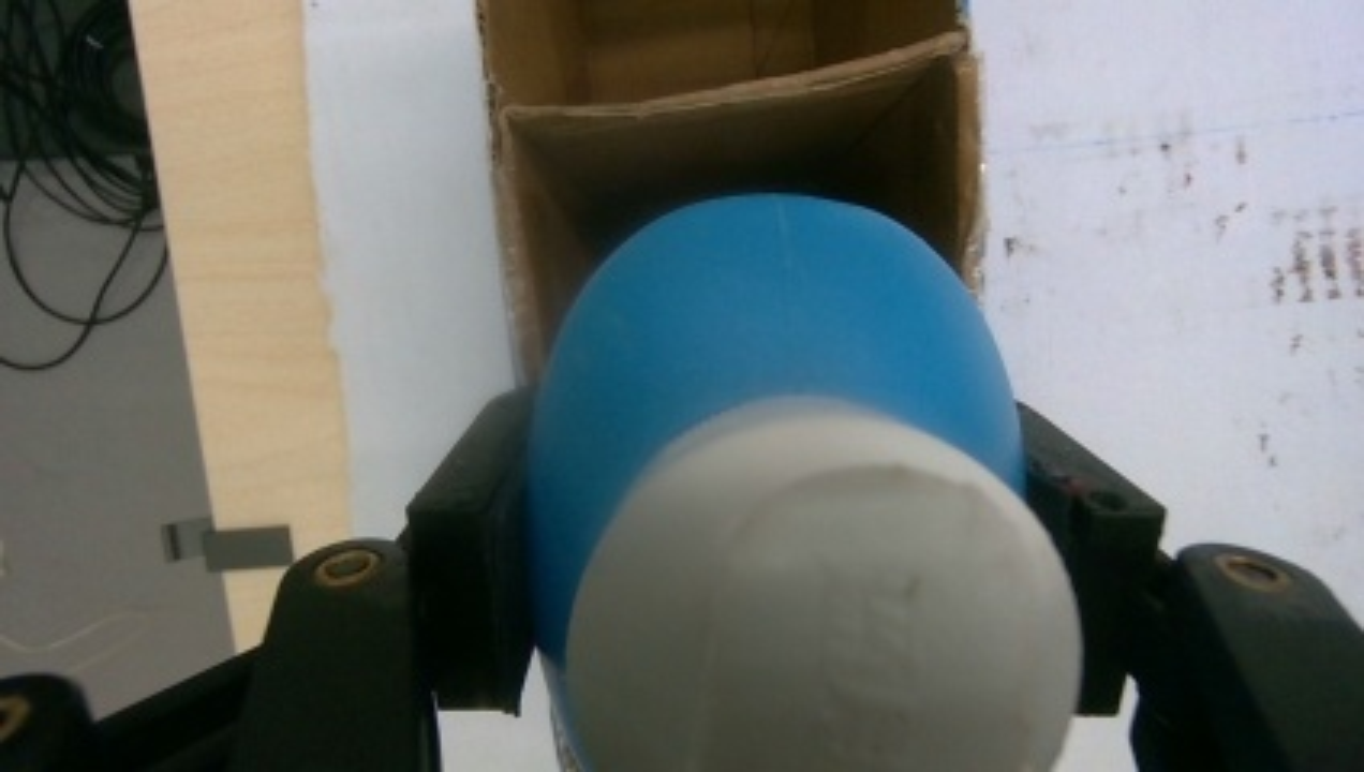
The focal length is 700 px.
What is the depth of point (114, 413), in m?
1.086
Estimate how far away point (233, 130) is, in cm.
32.8
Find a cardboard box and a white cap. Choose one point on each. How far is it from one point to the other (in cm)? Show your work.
Cardboard box: at (673, 120), depth ≈ 14.7 cm
White cap: at (825, 625), depth ≈ 5.1 cm
Offset in the image plane ≈ 7.5 cm
Depth offset = 14.7 − 5.1 = 9.6 cm
Distance = √(offset in the image plane² + depth offset²) = √(7.5² + 9.6²) = 12.2 cm
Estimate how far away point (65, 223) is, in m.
1.057
